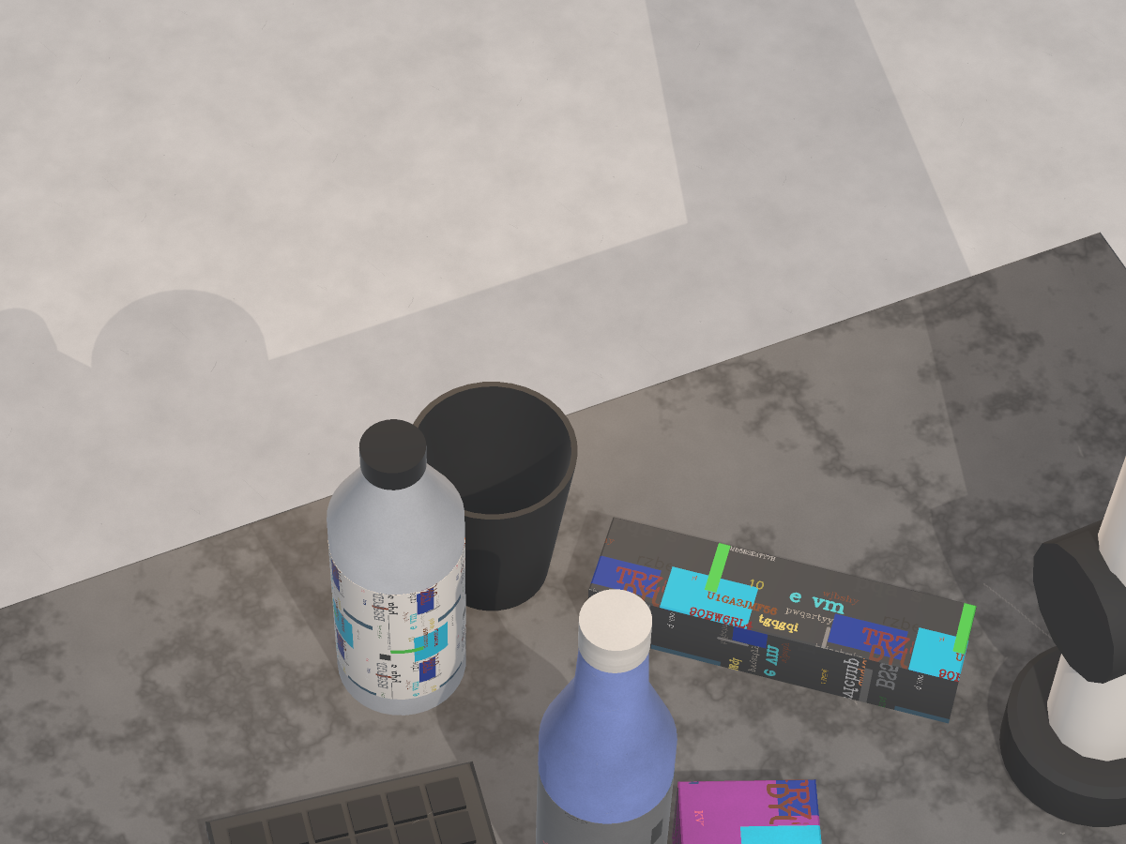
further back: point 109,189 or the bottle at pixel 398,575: point 109,189
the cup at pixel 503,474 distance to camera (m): 1.5
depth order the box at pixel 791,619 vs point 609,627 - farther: box at pixel 791,619
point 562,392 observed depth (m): 2.3
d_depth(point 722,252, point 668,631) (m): 1.0
